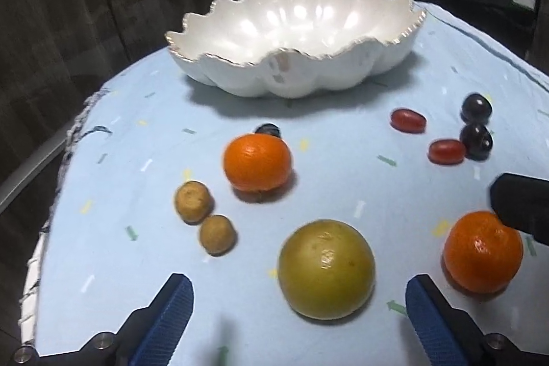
> After turning the image a quarter turn clockwise, would the dark blueberry-like fruit at [476, 110] sit above or below the round tan fruit at [326, 271]?
Options: below | above
below
> If the dark blueberry-like fruit at [476, 110] tows the round tan fruit at [326, 271] behind it, which way is the pair heading in the image, right or left?
Options: right | left
right
> After rotating the image 180 degrees, would the dark blueberry-like fruit at [476, 110] be shown lower than the round tan fruit at [326, 271]?
Options: yes | no
yes
> Someone ordered these by distance from the lens, farthest first: the round tan fruit at [326, 271], then the dark blueberry-like fruit at [476, 110]. Is that wrong or correct?
Options: wrong | correct
wrong
